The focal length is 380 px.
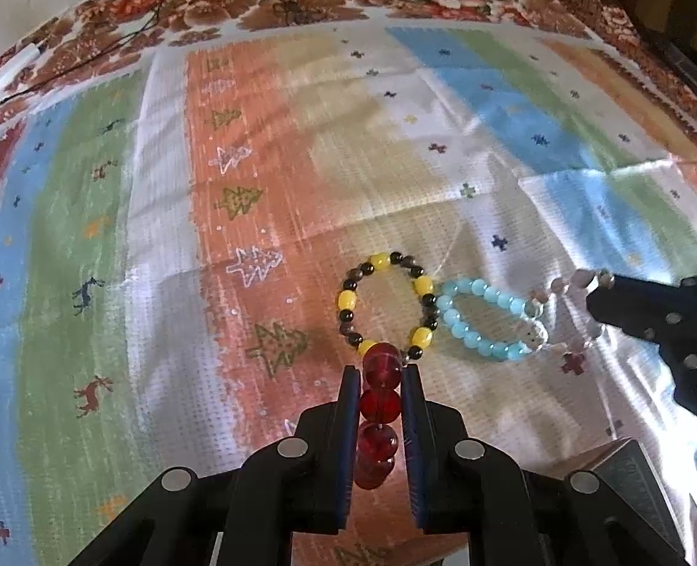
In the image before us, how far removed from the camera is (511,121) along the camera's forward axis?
0.387 meters

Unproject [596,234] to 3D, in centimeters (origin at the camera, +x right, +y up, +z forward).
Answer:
(23.5, 4.7, 30.0)

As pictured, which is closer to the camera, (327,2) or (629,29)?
(327,2)

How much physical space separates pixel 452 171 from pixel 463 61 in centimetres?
27.6

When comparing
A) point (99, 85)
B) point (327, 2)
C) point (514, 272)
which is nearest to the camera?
point (514, 272)

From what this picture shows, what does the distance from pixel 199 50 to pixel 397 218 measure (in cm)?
43.4

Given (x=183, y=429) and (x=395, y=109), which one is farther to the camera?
(x=395, y=109)

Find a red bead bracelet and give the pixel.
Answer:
[378, 422]

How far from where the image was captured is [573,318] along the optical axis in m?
0.254

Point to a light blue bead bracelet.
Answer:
(486,321)

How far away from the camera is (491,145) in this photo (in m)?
0.355

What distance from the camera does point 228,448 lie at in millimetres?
201

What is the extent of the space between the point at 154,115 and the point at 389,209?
30.7 cm

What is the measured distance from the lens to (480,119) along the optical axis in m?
0.382

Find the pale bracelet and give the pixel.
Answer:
(562, 312)

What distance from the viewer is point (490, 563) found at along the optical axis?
4.5 centimetres

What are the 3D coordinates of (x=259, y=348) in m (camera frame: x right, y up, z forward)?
(-0.059, -0.042, 0.240)

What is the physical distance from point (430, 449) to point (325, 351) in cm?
16.9

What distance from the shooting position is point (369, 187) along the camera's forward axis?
0.315m

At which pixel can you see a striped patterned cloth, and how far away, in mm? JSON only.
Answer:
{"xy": [251, 189], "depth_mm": 314}

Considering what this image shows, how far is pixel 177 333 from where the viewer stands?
24.0 cm
